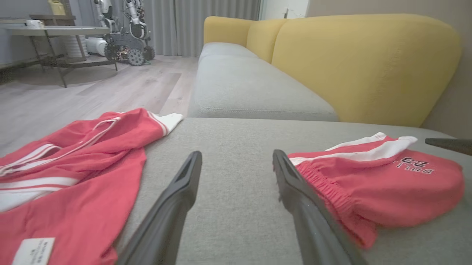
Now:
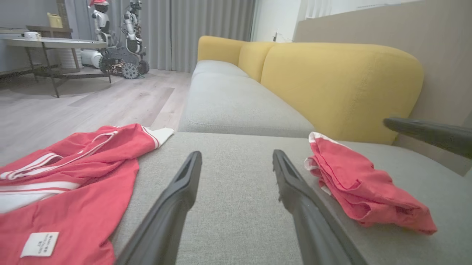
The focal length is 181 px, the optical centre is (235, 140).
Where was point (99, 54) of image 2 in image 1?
[104, 41]
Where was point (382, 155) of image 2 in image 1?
[417, 139]
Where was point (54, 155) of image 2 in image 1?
[52, 146]
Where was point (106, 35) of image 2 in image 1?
[109, 21]
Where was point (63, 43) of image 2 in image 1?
[67, 31]
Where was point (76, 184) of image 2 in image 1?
[75, 180]
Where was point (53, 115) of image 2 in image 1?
[62, 105]
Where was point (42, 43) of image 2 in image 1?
[45, 31]
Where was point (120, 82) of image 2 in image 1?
[126, 69]
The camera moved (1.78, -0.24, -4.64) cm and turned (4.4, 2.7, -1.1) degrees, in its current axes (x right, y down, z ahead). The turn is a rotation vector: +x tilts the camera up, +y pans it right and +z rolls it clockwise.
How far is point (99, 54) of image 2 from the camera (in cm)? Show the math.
In image 1: (104, 41)
Lens distortion: too large to triangulate
Depth by eye ~ 255.4 cm
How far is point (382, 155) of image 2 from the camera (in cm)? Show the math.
In image 1: (417, 139)
Lens distortion: too large to triangulate
Depth by eye ~ 49.4 cm
